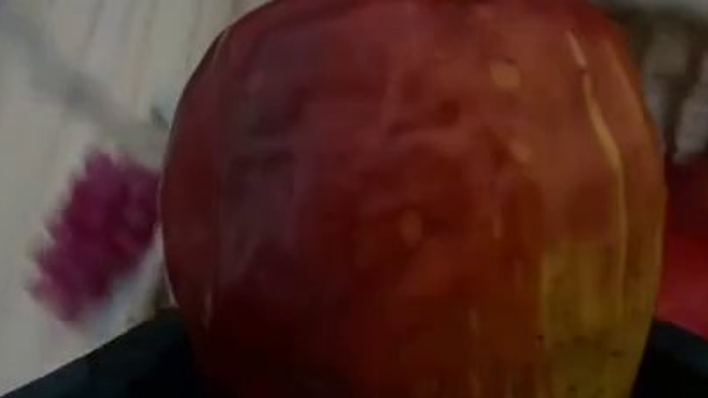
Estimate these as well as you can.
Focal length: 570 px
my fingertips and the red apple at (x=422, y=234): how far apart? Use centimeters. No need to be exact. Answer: 5
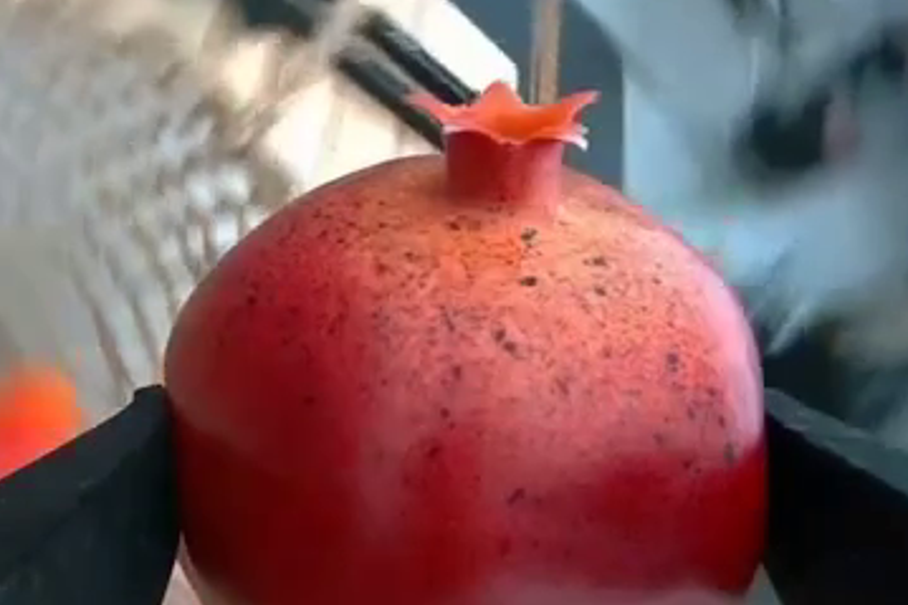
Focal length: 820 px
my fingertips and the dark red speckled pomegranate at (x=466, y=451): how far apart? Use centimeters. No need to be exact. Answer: 3
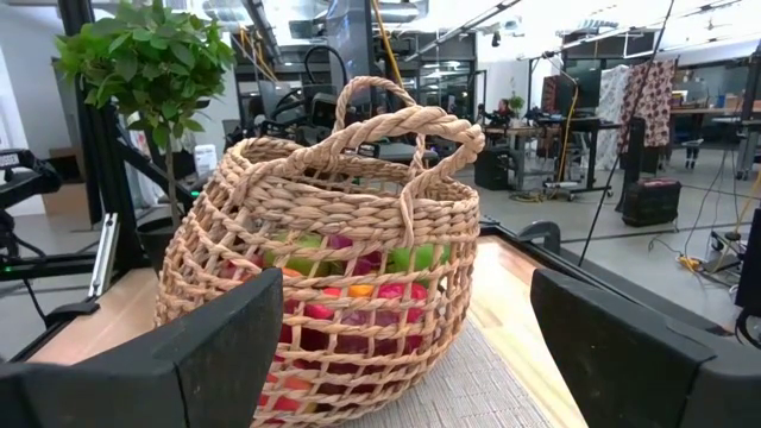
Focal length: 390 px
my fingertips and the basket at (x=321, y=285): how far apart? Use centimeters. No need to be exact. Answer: 17
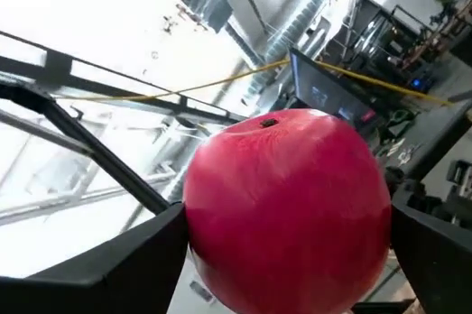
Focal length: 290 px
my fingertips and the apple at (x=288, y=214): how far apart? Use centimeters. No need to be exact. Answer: 3
